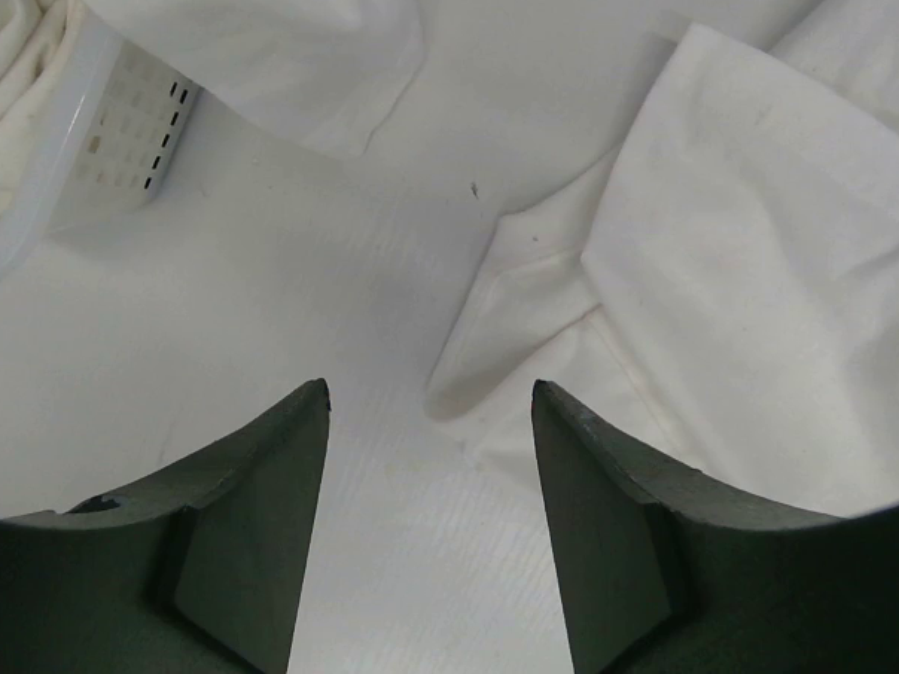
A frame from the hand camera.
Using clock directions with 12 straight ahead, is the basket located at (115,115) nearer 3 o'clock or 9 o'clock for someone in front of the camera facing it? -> 3 o'clock
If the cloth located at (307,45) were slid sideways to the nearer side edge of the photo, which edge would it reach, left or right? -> left
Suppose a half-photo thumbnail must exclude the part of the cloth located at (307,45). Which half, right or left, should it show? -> right
